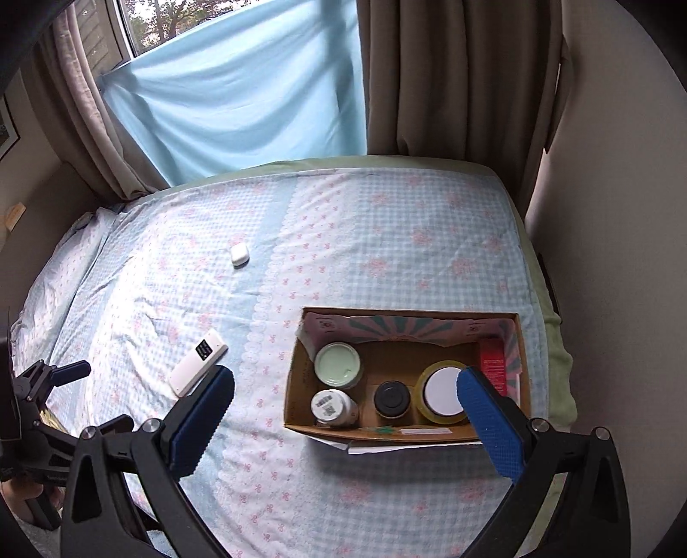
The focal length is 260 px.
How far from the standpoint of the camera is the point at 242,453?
0.362 meters

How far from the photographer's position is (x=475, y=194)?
0.579 meters

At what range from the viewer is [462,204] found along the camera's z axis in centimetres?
56.7

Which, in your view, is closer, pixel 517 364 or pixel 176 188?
pixel 517 364

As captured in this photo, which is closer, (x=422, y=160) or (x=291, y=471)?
(x=291, y=471)

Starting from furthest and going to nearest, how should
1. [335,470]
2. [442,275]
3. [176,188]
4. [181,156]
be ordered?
[181,156] > [176,188] > [442,275] > [335,470]

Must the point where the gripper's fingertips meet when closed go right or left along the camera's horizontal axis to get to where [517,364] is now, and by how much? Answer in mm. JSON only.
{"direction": "right", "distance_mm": 236}

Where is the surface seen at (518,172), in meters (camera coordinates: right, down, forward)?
(0.550, -0.382, 0.628)

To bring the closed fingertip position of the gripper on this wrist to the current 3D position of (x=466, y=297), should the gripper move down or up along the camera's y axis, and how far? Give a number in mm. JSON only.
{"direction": "up", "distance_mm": 30}

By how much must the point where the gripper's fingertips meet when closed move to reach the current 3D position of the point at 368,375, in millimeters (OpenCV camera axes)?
(38, 94, 279)

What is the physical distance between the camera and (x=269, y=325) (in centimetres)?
48.7

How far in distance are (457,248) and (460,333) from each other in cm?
21.6

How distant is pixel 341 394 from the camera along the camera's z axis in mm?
310

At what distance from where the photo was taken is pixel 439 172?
0.623 meters

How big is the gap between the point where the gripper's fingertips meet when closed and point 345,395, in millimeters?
207

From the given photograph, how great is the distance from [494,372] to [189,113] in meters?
1.338

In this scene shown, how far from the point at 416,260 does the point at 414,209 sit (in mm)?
153

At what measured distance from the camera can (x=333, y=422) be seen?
28.9 centimetres

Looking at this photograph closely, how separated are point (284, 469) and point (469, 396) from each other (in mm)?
370

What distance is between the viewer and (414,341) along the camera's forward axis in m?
0.412

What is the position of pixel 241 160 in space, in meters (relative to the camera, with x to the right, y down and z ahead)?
(-0.460, -0.602, 1.008)

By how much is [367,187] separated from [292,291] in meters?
0.340

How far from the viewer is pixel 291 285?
52.3 cm

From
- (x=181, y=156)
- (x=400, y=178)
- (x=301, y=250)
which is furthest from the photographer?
(x=181, y=156)

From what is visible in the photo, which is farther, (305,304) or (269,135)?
(269,135)

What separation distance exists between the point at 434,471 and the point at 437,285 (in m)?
0.326

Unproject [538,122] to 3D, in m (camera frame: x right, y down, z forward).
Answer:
(0.534, -0.471, 0.450)
